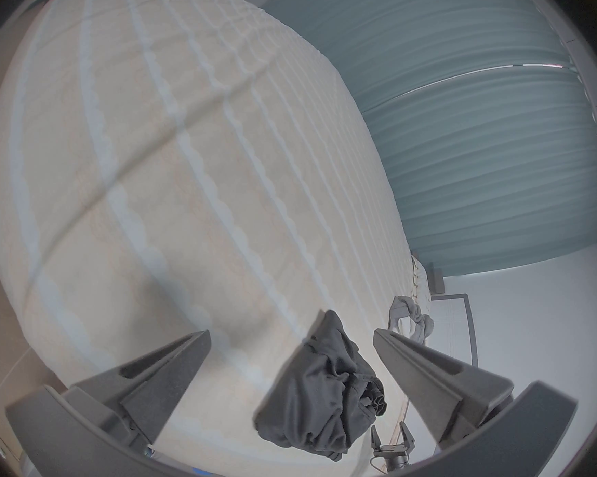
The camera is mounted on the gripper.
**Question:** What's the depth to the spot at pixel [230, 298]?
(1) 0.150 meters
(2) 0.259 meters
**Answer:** 1

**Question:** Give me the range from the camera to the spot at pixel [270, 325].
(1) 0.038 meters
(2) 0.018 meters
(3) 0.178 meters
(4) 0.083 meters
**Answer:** 3

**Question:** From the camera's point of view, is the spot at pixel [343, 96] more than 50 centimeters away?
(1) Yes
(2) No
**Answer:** 1

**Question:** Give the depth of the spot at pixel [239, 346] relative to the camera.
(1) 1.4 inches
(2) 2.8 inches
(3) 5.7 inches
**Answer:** 3

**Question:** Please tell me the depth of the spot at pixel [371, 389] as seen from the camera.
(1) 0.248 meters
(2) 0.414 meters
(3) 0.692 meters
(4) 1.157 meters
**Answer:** 1

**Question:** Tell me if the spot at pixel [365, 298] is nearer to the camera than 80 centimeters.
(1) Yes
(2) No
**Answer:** 1

